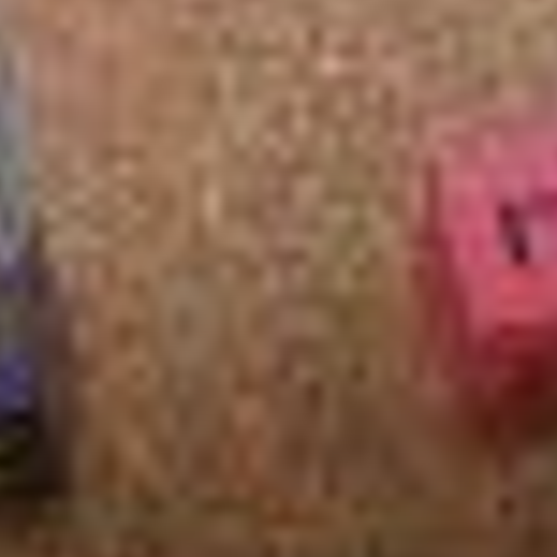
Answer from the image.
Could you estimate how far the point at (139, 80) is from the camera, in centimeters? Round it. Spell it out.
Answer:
thirty centimetres
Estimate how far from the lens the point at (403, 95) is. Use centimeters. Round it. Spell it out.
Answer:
thirty centimetres
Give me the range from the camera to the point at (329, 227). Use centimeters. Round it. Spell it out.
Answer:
twenty-eight centimetres
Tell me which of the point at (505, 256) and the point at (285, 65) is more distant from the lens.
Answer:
the point at (285, 65)
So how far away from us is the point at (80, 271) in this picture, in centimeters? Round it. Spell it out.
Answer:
twenty-eight centimetres
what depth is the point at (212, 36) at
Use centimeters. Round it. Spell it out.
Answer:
thirty centimetres
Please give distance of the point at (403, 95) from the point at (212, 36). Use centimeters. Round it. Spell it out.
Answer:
four centimetres
